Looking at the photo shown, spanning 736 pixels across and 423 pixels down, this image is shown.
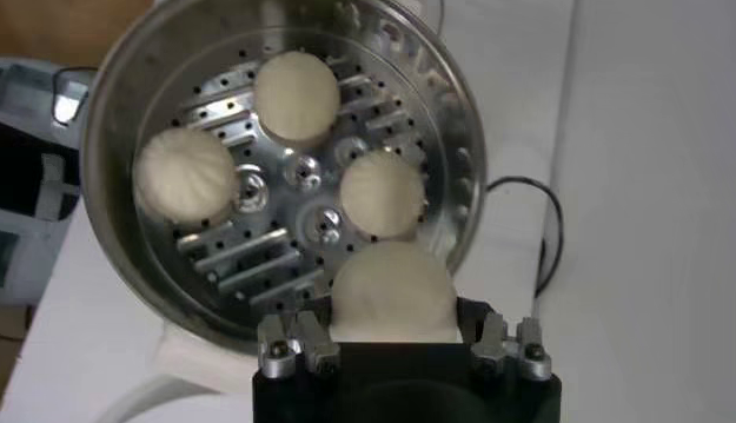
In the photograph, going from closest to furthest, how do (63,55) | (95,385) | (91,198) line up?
(91,198) → (95,385) → (63,55)

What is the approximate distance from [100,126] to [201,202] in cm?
8.4

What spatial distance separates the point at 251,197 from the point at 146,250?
0.305ft

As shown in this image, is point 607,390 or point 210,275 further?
point 607,390

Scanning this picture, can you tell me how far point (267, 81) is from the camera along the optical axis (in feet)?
1.067

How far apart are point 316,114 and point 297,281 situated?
0.145m

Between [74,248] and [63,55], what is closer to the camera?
[74,248]

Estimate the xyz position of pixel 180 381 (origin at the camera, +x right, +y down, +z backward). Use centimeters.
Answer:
(-21.7, 19.6, -44.5)

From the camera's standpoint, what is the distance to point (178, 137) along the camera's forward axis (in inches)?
11.77

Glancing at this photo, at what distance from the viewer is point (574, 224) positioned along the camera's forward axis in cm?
52.3

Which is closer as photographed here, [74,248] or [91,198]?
[91,198]

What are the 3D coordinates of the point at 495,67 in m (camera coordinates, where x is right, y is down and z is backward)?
(0.195, -0.220, -0.587)

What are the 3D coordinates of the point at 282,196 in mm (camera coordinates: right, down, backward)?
(-77, -14, -349)

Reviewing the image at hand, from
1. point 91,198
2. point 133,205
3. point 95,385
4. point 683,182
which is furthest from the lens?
point 683,182

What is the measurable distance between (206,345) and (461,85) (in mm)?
280

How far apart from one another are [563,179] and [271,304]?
0.454 metres

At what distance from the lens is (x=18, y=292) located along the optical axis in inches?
34.39

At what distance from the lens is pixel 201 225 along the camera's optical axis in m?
0.332

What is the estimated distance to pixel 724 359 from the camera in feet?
1.420

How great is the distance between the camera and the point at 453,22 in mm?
584

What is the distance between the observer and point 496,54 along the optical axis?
591 mm

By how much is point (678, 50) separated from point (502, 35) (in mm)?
235

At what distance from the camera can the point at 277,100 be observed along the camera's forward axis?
325 mm
